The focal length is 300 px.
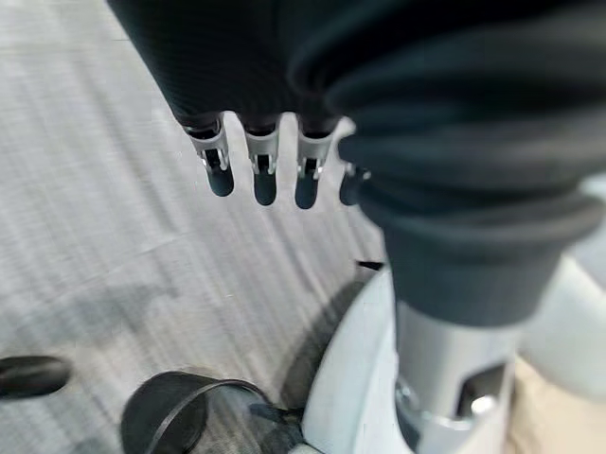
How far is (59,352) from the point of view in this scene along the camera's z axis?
0.479 meters

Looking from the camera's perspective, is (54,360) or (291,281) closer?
(54,360)

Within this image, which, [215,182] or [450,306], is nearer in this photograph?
[450,306]

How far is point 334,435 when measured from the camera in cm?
55.6

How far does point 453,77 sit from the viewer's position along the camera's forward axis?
0.149ft

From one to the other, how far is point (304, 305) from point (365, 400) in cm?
31.2

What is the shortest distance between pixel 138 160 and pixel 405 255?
66.5 cm

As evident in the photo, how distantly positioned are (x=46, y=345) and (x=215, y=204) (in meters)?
0.386

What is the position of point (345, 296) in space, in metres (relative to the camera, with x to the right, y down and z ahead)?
(0.108, 0.158, 0.894)

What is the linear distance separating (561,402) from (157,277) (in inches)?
32.96

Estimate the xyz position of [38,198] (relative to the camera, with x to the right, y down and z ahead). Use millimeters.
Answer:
(-453, -78, 494)

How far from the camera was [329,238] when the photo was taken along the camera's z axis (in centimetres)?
89.0

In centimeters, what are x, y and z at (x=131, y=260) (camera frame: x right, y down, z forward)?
(-33.7, 3.0, 56.1)

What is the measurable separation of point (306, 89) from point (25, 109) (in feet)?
2.221

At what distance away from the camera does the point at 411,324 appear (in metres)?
0.074

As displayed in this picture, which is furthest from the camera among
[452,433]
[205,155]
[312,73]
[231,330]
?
[231,330]

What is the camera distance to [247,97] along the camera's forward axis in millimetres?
85

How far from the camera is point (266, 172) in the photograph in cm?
18.0

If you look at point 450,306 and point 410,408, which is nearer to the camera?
point 450,306

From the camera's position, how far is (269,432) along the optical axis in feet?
2.251

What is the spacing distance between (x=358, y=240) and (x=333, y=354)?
0.398 metres

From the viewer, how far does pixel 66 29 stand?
552 mm

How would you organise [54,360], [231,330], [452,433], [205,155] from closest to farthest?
[452,433]
[205,155]
[54,360]
[231,330]
